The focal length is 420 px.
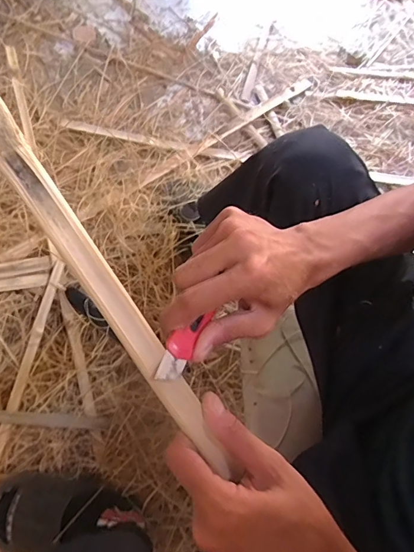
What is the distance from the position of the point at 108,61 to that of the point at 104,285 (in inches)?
41.48

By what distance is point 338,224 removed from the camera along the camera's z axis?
39.4 centimetres

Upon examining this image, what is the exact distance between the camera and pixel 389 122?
1.067 m

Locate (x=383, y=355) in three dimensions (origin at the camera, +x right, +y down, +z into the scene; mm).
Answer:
(226, 102, 557)

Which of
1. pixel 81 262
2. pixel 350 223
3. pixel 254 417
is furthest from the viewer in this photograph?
pixel 254 417

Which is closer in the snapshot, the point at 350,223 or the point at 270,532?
the point at 270,532

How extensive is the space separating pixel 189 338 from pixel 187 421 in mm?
59

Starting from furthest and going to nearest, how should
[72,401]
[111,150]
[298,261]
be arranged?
[111,150] → [72,401] → [298,261]

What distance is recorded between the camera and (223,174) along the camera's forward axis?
101.2 centimetres

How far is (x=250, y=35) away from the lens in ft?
3.899

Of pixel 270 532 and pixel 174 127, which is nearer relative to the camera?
pixel 270 532

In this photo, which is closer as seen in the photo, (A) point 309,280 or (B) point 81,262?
(B) point 81,262

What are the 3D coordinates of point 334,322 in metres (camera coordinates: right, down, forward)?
(0.162, 0.060, 0.550)

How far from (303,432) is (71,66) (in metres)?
1.092

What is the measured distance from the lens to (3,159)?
0.244 metres

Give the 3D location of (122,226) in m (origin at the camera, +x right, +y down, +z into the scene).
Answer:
(-0.182, -0.108, 0.889)

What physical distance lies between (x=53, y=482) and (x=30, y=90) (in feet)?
3.165

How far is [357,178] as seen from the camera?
485mm

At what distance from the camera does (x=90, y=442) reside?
82.2 centimetres

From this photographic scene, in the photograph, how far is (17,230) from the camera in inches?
34.19

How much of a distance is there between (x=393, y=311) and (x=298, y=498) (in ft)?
1.051

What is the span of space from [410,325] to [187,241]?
47.7 centimetres

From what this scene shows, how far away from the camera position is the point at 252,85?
110.9 centimetres
